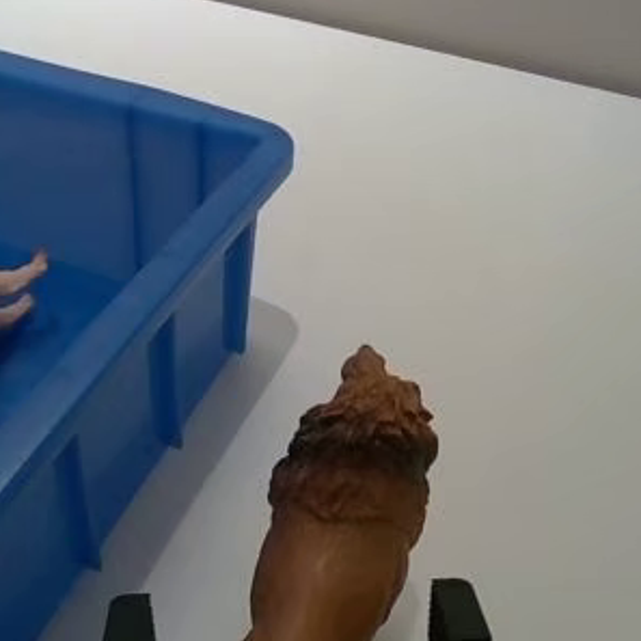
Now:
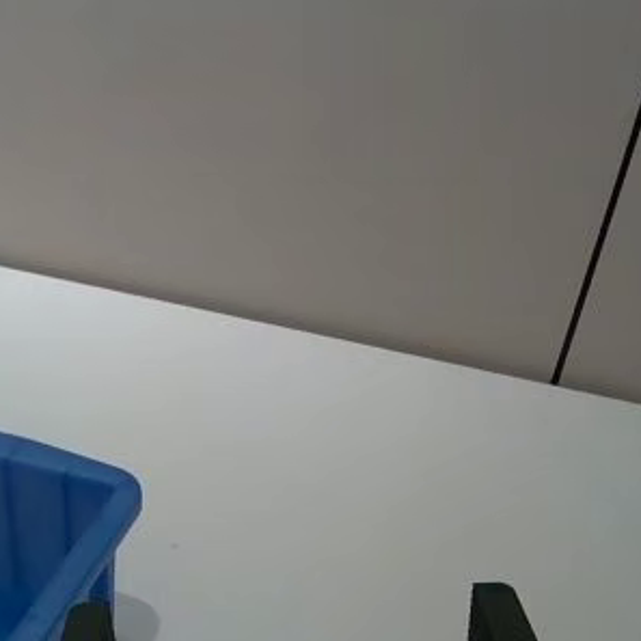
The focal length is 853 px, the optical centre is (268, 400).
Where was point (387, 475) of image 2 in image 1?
[560, 205]
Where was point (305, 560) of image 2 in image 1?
[464, 281]
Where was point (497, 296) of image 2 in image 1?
out of view
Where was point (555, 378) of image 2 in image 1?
out of view
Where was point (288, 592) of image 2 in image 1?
[444, 312]
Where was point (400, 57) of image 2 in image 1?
out of view
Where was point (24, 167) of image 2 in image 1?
out of view
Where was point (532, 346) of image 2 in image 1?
out of view
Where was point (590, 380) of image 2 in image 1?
out of view
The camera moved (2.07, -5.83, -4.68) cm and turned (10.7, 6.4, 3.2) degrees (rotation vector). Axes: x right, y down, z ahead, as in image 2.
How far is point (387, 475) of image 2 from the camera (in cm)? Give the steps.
Same point in image 1: (560, 205)
Lens distortion: small
Corrected for the turn = (560, 205) rotated by (-10.7, -6.4, -3.2) degrees = (445, 359)
Parallax in y = 359 - 475 = -116 px
Pixels from centre = 359 - 400 = -41 px
Depth = (focal length * move down - pixels from centre * move ahead) / parallax = (853 * (-5.83) - (-41) * (-4.68)) / (-116) = (-4972.99 - 191.88) / (-116) = -5164.87 / (-116) = 44.5 cm
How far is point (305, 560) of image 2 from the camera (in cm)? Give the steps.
Same point in image 1: (464, 281)
Lens distortion: small
Corrected for the turn = (464, 281) rotated by (-10.7, -6.4, -3.2) degrees = (362, 434)
Parallax in y = 434 - 560 = -126 px
Pixels from centre = 434 - 400 = 34 px
Depth = (focal length * move down - pixels from centre * move ahead) / parallax = (853 * (-5.83) - 34 * (-4.68)) / (-126) = (-4972.99 - (-159.12)) / (-126) = -4813.87 / (-126) = 38.2 cm
